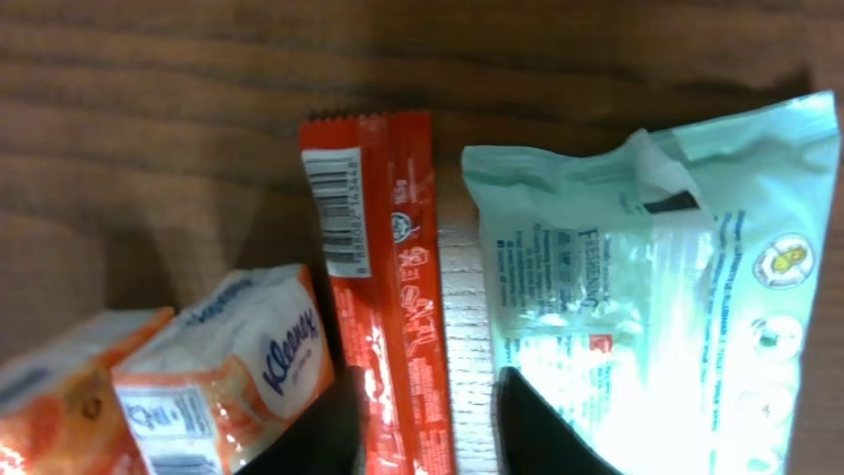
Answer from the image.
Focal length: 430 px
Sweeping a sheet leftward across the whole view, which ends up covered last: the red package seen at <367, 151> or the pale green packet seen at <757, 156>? The red package
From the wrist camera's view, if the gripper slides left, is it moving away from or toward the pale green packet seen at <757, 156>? Away from
